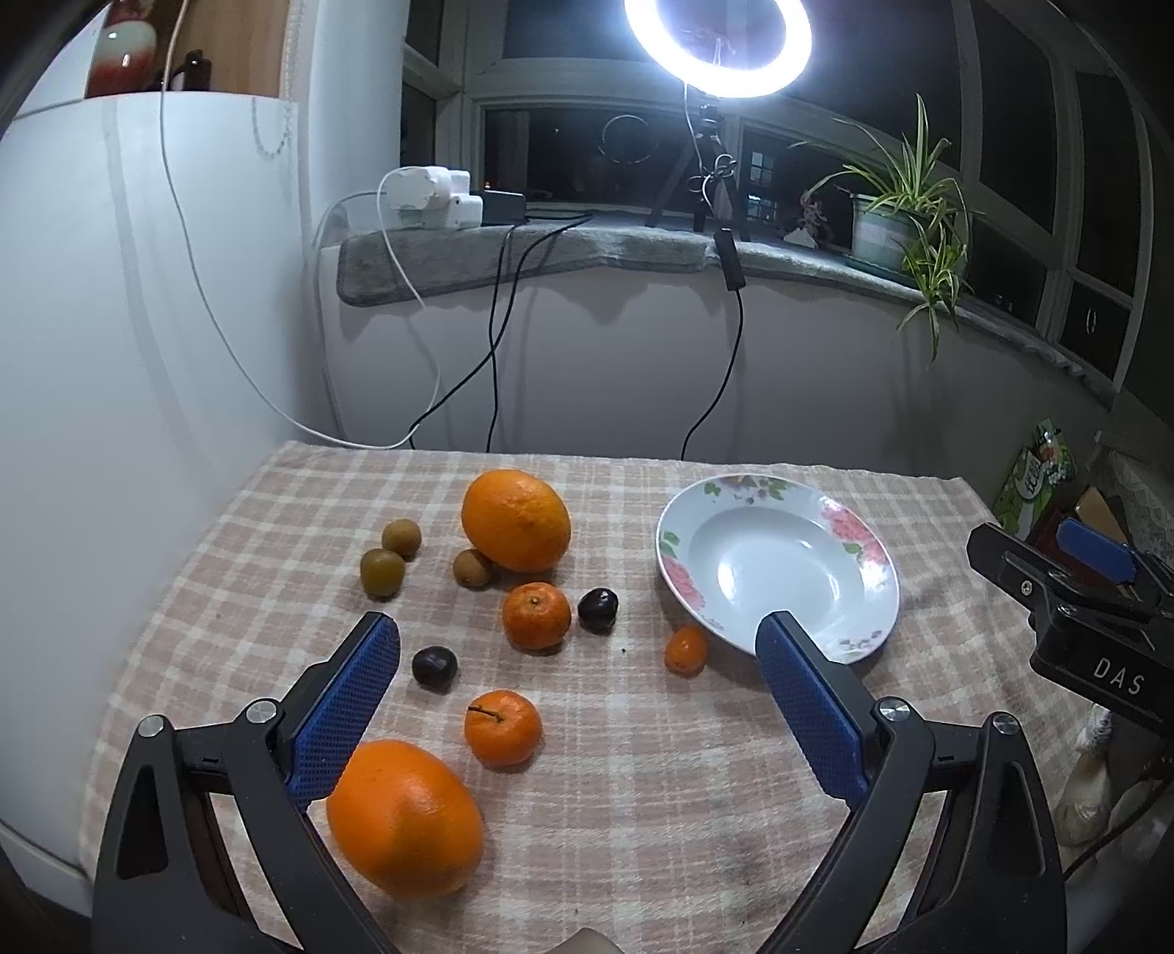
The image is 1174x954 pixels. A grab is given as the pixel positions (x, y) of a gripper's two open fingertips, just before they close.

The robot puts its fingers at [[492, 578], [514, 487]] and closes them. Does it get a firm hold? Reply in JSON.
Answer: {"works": true}

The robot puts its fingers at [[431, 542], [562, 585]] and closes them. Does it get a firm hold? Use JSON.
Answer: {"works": false, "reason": "misses"}

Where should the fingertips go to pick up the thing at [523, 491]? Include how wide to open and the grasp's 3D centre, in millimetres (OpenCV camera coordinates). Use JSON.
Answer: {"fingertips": [[456, 510], [581, 544]], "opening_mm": 88, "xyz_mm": [-40, 25, 282]}

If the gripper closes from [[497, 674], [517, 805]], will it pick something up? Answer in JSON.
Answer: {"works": true}

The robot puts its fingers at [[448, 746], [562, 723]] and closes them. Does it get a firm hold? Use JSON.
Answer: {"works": true}

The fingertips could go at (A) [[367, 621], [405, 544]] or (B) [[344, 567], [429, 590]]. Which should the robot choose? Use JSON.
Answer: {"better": "B", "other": "blocked"}

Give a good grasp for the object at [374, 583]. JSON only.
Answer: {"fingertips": [[349, 592], [421, 566]]}

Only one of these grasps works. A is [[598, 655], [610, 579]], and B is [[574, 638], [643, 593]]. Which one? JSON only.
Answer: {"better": "A", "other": "blocked"}

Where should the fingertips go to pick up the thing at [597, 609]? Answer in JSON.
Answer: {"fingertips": [[597, 658], [603, 575]]}

